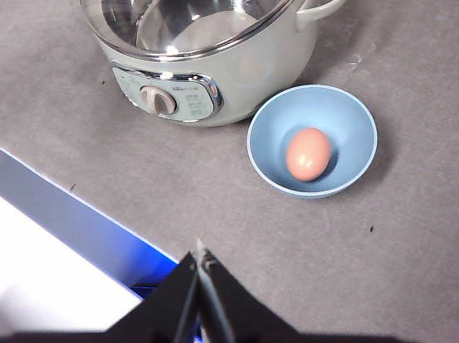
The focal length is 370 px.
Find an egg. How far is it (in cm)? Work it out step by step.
Pixel: (308, 153)
Endpoints: (296, 177), (320, 130)
Size in pixels = √((320 - 296)² + (177 - 130)²) = 53 px
True size ≈ 5.4 cm
Distance = focal length · true size / size in pixels = 370 · 5.4 / 53 = 37.7 cm
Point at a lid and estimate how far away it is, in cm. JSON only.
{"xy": [157, 25], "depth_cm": 45.8}
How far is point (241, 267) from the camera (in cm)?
38.6
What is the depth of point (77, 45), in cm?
56.1
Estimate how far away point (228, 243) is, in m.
0.398
